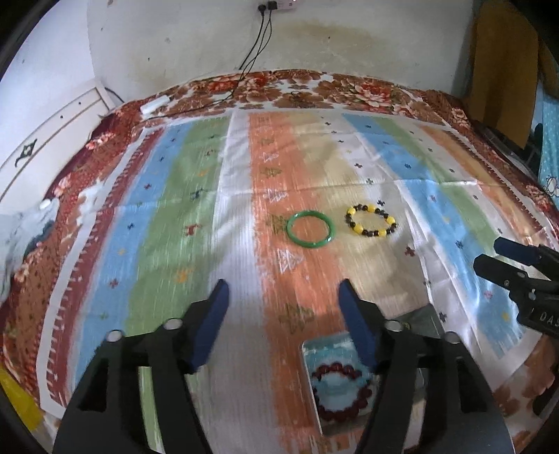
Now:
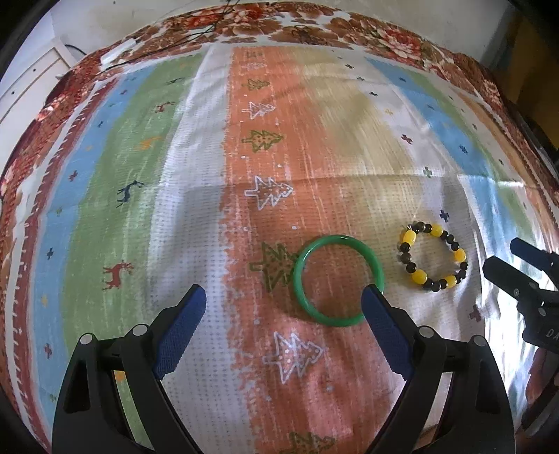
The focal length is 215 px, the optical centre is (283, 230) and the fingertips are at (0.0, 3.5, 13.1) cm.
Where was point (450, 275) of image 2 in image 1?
[383, 229]
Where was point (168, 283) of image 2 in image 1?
[224, 230]
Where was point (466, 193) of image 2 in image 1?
[400, 189]
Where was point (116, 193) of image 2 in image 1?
[188, 195]
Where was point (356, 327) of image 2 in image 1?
[320, 249]
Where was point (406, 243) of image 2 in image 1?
[349, 213]
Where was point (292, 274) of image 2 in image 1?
[286, 227]
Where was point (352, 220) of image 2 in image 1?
[318, 205]
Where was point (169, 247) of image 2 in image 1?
[225, 216]
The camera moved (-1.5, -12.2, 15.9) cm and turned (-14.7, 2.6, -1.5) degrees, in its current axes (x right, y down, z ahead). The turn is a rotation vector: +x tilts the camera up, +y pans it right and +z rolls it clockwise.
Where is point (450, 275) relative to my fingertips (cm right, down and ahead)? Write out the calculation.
In image 1: (383, 229)
Lens distortion: too large to triangulate
Depth: about 15.4 cm
Right of the camera: about 15.8 cm
Down from the camera: about 4.3 cm
Offset = (right, down, depth) - fingertips = (15.8, 4.3, 15.4) - (0.0, 3.5, 13.1) = (15.8, 0.8, 2.3) cm
Would the fingertips close on that exact spot? no
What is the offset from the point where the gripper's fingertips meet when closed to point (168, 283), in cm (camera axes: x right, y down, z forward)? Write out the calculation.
In image 1: (224, 230)
Lens distortion: large, but it mostly cancels out here
Corrected for the turn = (224, 230) rotated by (14.7, -2.6, 1.5) degrees = (212, 171)
Shift in y = 171 - 283 = -112 px
Pixels from centre = 171 - 230 = -59 px
Depth = (focal length * move down - pixels from centre * move ahead) / shift = (215 * (-12.2) - (-59) * 15.9) / (-112) = (-2623 - (-938.1)) / (-112) = -1684.9 / (-112) = 15.0 cm
Right of the camera: about -9.2 cm
Down from the camera: about 4.2 cm
Offset = (right, down, depth) - fingertips = (-9.2, 4.2, 15.0) - (0.0, 3.5, 13.1) = (-9.2, 0.7, 1.9) cm
Would the fingertips close on that exact spot? no
